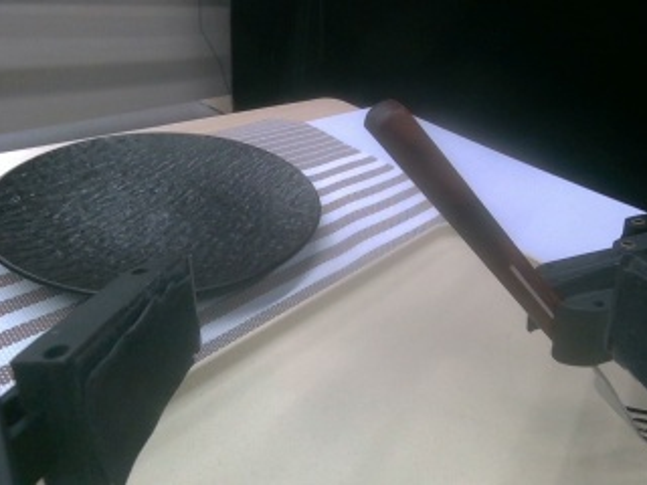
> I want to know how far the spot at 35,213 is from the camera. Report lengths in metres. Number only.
0.283
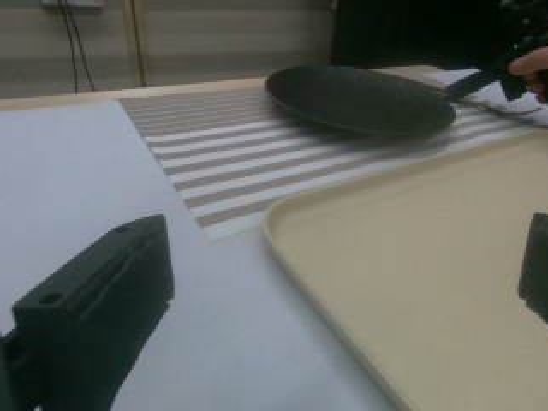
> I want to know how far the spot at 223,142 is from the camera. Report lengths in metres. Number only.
0.330
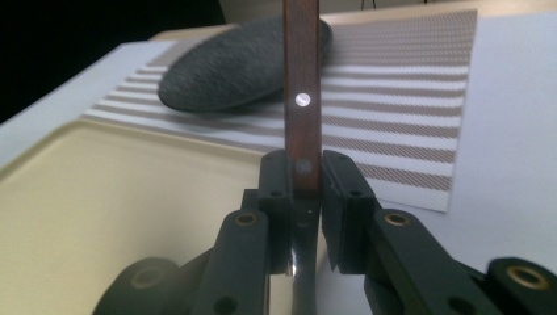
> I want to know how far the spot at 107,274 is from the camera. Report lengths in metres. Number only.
0.187
